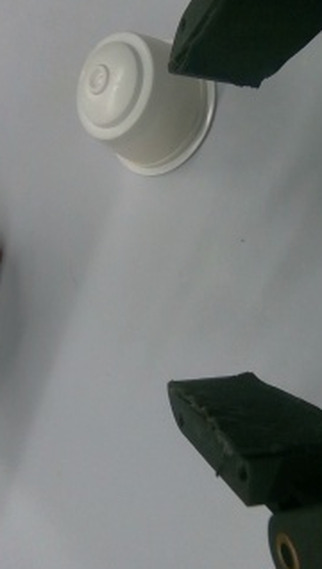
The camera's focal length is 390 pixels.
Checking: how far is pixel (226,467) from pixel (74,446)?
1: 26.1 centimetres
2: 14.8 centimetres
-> 2
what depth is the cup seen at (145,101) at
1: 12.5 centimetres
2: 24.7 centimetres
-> 1
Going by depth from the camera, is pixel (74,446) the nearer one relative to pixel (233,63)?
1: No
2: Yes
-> 1
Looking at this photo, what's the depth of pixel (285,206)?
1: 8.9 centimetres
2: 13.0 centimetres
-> 2
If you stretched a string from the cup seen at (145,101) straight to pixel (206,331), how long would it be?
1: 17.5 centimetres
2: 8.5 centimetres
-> 2
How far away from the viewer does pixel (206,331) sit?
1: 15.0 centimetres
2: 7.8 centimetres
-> 1
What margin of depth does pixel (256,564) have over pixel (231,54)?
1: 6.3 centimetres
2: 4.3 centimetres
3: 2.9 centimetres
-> 1
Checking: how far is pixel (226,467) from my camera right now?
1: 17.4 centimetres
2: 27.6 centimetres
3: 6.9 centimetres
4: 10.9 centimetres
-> 3
